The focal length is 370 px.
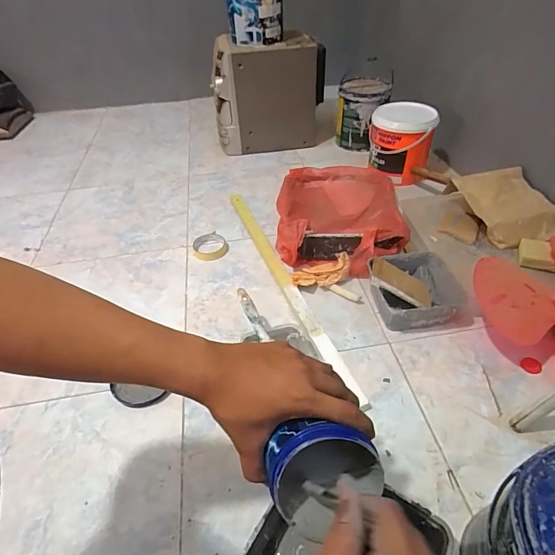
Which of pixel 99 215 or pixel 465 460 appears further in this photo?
pixel 99 215

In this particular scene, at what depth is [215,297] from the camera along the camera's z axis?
835mm

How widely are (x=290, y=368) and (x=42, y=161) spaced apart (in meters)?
1.474

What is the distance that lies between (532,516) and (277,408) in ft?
0.831

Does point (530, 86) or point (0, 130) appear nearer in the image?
point (530, 86)

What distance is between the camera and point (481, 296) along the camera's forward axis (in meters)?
0.661

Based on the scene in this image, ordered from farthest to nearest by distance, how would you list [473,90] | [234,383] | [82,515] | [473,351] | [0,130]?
[0,130], [473,90], [473,351], [82,515], [234,383]

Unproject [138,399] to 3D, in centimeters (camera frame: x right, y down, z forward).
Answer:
(-24.0, 21.2, 63.2)

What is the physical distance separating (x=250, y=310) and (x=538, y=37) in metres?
0.854

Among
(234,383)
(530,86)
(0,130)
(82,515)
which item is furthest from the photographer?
(0,130)

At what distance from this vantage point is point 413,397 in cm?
63.3

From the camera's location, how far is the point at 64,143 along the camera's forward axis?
1.544 m

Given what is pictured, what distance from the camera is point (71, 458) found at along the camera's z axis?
579 mm

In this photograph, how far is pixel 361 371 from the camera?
67.1 centimetres

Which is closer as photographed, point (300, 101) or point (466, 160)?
point (466, 160)

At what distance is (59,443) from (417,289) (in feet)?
2.380

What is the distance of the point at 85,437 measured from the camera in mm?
604

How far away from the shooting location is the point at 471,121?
42.93 inches

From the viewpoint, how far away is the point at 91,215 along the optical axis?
1107 millimetres

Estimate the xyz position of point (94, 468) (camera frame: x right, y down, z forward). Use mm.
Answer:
(-284, 297, 568)

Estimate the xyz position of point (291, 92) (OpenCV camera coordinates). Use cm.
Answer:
(4.9, -64.8, 128.0)

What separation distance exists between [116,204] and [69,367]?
960 millimetres

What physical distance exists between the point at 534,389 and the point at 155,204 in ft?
3.441
